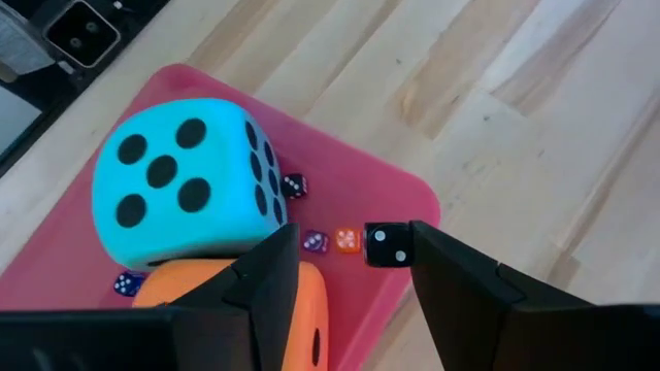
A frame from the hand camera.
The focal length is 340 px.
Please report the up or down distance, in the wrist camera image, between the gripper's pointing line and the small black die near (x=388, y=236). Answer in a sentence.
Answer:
I'd say 0.2 in up.
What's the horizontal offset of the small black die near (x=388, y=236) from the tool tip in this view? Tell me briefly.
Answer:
0.3 in right, roughly.
